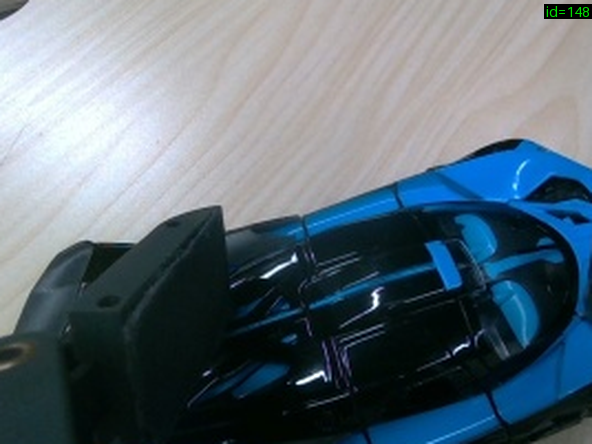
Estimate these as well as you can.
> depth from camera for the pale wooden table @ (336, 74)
The camera is separated from the pale wooden table @ (336, 74) by 185 millimeters.
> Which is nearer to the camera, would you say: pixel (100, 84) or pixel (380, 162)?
Of pixel (100, 84) and pixel (380, 162), the shallower in depth is pixel (380, 162).
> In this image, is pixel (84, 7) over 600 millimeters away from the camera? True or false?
False
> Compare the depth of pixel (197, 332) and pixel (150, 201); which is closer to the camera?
Checking pixel (197, 332) against pixel (150, 201), the one with less depth is pixel (197, 332).
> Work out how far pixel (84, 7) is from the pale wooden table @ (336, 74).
Pixel (84, 7) and the pale wooden table @ (336, 74) are 137 millimeters apart.
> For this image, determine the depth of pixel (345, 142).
In this image, the depth of pixel (345, 142) is roughly 164 millimeters.
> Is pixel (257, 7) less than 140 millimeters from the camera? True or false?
False
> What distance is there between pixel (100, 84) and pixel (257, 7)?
Pixel (100, 84) and pixel (257, 7) sit about 76 millimeters from each other.
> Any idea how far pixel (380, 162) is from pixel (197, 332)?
The estimated distance from pixel (197, 332) to pixel (380, 162) is 96 millimeters.
